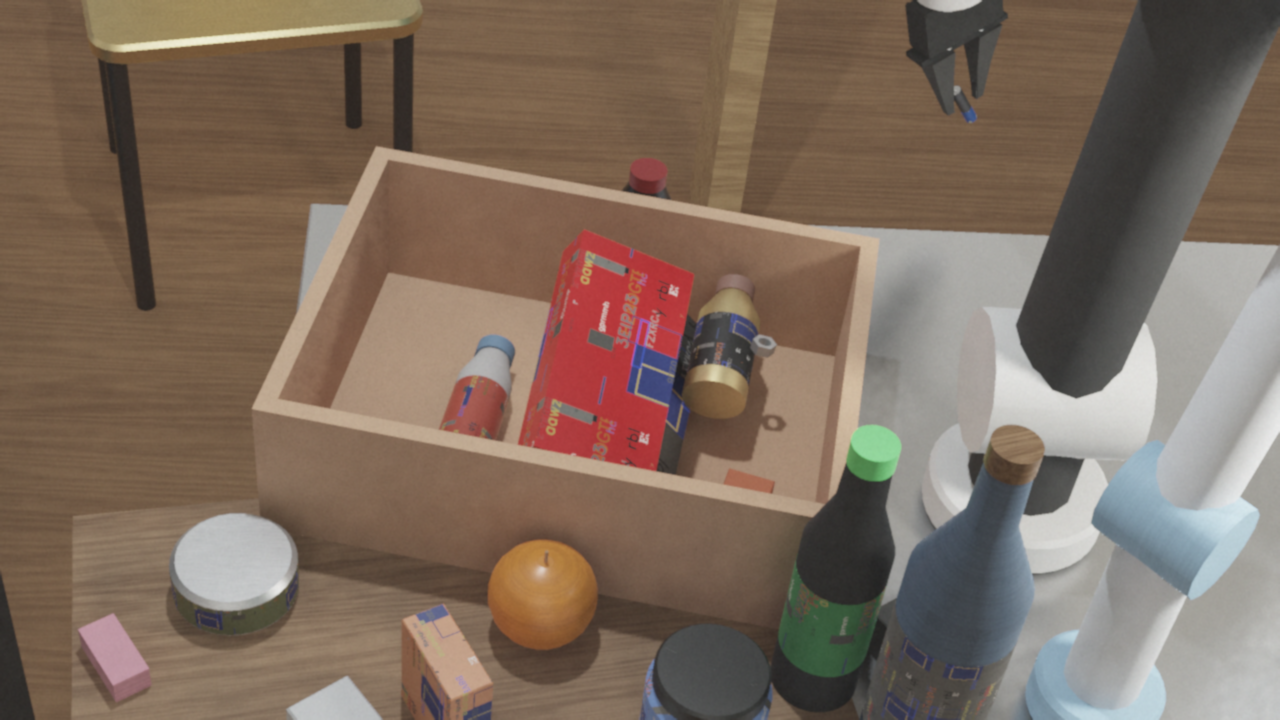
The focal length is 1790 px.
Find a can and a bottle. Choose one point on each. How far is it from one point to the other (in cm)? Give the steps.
Can: pixel (234, 574), depth ≈ 119.6 cm
Bottle: pixel (839, 581), depth ≈ 111.0 cm
Gap in the image plane ≈ 39.4 cm
Depth gap = 119.6 - 111.0 = 8.6 cm
Distance = √(gap in the image plane² + depth gap²) = √(39.4² + 8.6²) = 40.3 cm
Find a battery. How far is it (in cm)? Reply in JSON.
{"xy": [964, 105], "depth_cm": 156.4}
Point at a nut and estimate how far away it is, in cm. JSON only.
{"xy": [763, 346], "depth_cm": 134.1}
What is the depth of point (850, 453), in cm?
106.7
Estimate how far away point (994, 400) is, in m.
1.216
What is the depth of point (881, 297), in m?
1.522
